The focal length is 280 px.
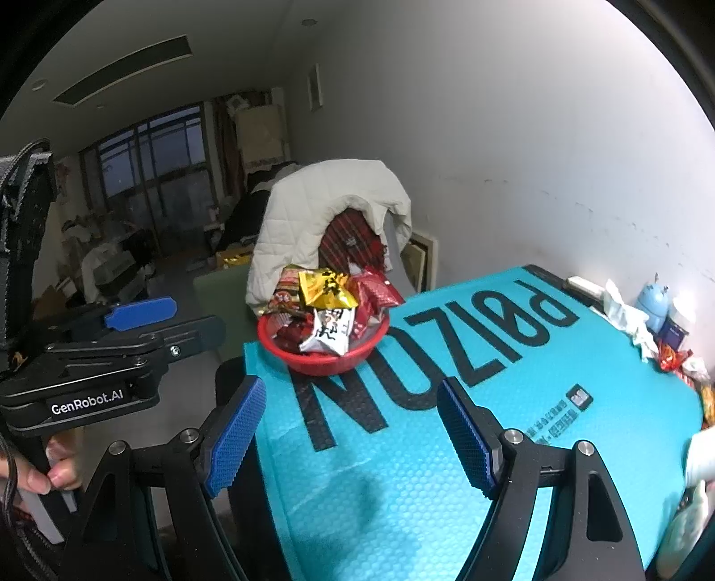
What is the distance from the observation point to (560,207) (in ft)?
1.624

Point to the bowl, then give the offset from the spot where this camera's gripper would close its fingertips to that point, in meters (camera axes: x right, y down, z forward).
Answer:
(322, 357), offset (-0.034, 0.021, 0.171)

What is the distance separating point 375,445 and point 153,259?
13.484ft

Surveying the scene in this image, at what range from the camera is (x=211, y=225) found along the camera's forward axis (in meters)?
2.679

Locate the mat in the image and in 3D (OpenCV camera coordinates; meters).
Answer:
[417,462], at (0.065, 0.157, 0.238)

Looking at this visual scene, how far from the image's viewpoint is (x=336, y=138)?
158.1cm

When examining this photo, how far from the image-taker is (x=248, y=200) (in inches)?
85.24

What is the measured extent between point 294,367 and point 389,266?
0.722 metres

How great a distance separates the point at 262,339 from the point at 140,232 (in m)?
3.468

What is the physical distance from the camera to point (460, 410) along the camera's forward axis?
9.1 cm

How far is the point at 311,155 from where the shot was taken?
212.3 centimetres

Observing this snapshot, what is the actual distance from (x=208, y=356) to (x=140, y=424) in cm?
63.0

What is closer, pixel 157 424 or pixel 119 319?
pixel 119 319

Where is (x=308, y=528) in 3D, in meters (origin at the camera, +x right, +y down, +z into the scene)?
(-0.039, 0.199, 0.185)

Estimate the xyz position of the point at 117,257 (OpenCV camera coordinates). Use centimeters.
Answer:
(-233.0, -47.8, 197.0)

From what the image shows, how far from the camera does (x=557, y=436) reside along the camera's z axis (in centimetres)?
22.5

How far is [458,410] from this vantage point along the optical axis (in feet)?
0.300

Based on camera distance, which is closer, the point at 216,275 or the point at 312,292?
the point at 312,292

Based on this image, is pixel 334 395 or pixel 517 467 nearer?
pixel 517 467
